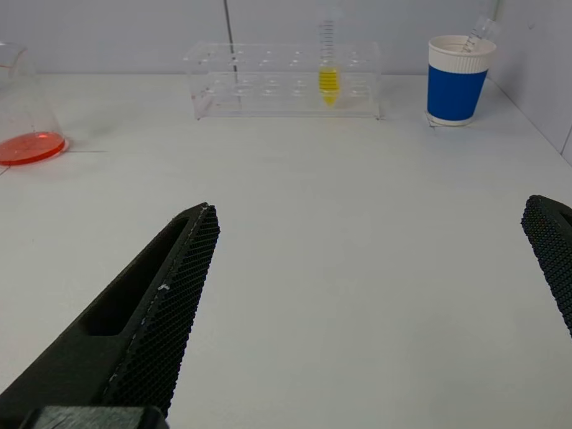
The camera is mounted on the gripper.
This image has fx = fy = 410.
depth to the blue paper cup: 0.452 m
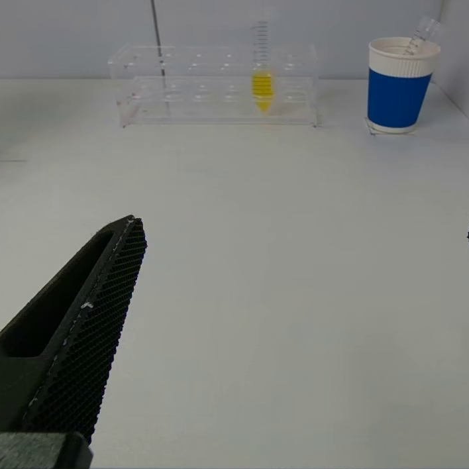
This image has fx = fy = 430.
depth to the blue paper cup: 0.454 m
